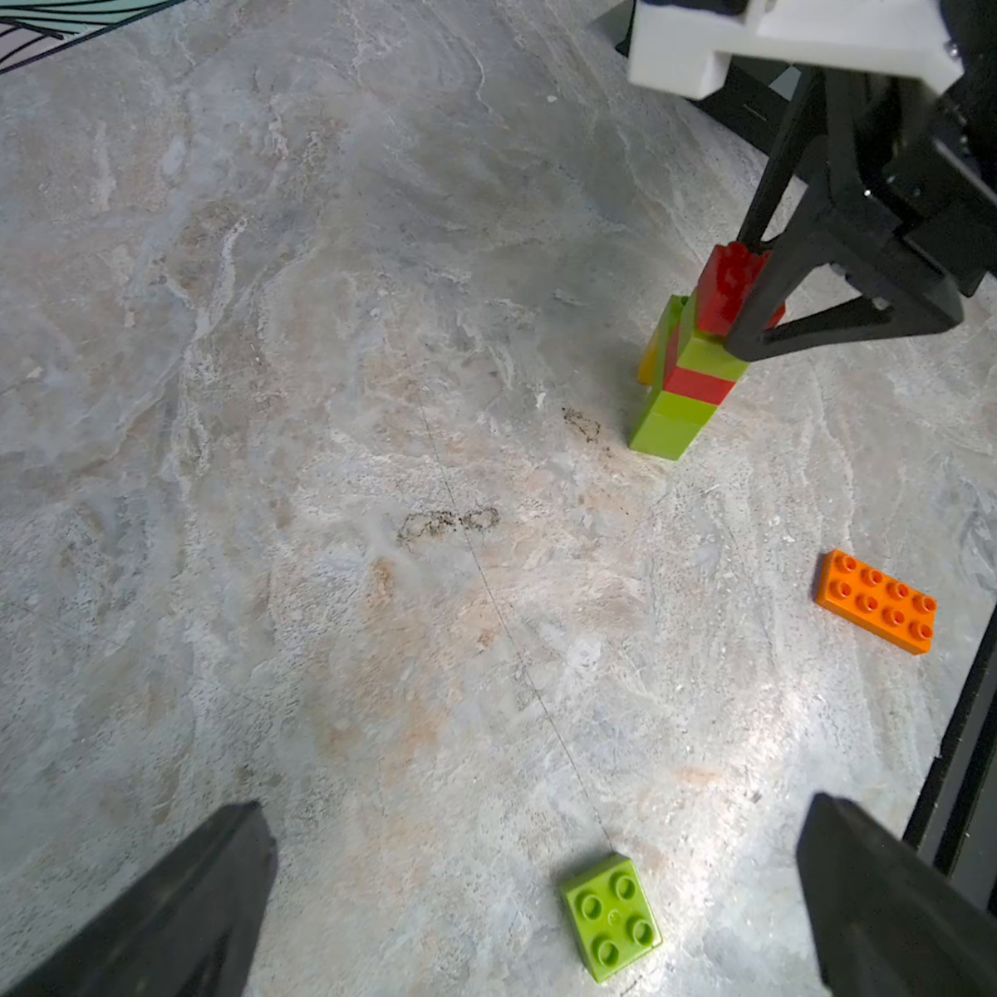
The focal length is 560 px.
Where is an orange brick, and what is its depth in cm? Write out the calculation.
Location: (876, 601)
Opposite edges: (819, 572), (935, 633)
Span in the image = sqrt((935 - 819)**2 + (633 - 572)**2) = 131 px
Physical span ~ 7.1 cm
Distance = focal length * physical span / span in the image = 560 * 7.1 / 131 = 30.4 cm
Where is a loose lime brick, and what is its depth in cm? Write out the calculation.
Location: (611, 915)
Opposite edges: (575, 932), (648, 902)
Span in the image = sqrt((648 - 575)**2 + (932 - 902)**2) = 79 px
Physical span ~ 3.4 cm
Distance = focal length * physical span / span in the image = 560 * 3.4 / 79 = 24.1 cm
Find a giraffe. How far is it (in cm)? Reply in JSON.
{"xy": [686, 380], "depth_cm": 28.8}
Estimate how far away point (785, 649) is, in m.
0.306
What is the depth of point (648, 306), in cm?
38.4
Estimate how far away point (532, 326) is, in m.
0.365
